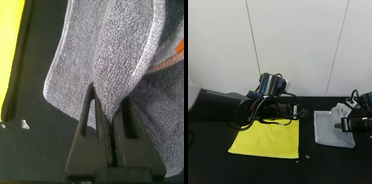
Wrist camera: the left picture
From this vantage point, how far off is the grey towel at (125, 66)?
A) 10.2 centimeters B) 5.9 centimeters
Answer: A
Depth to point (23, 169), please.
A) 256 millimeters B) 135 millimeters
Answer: A
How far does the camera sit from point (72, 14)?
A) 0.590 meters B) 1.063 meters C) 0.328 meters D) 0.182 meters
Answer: D
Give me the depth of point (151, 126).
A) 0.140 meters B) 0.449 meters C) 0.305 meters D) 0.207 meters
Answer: A
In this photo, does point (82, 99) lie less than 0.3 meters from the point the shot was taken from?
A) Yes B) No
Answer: A
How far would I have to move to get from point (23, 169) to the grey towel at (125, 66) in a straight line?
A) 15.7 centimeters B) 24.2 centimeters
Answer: B
